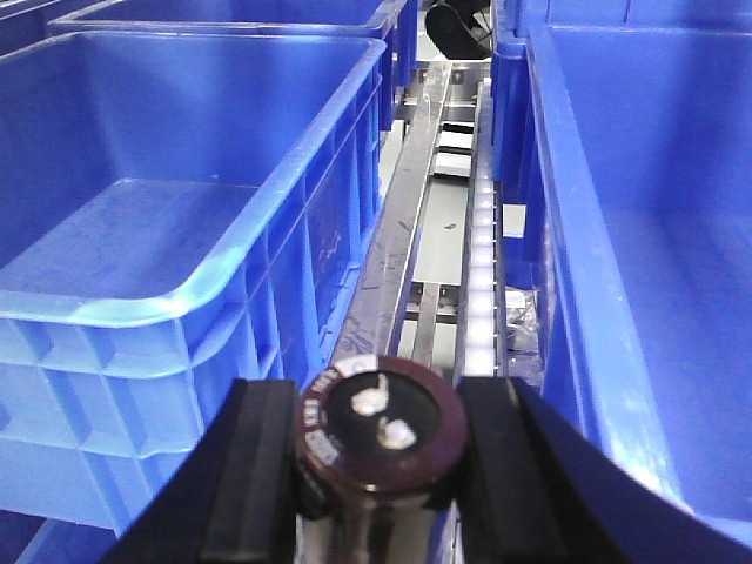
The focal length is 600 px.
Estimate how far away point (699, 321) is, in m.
0.45
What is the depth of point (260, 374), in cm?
28.8
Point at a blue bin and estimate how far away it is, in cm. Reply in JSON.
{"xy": [189, 181], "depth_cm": 65.5}
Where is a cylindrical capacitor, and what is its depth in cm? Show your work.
Position in the image: (382, 423)
Edges: (299, 459), (460, 459)
Apparent size = 460 - 299 = 161 px
Physical size: about 2.4 cm
Depth = focal length * physical size / apparent size = 600 * 2.4 / 161 = 8.9 cm
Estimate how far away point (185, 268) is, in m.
0.52
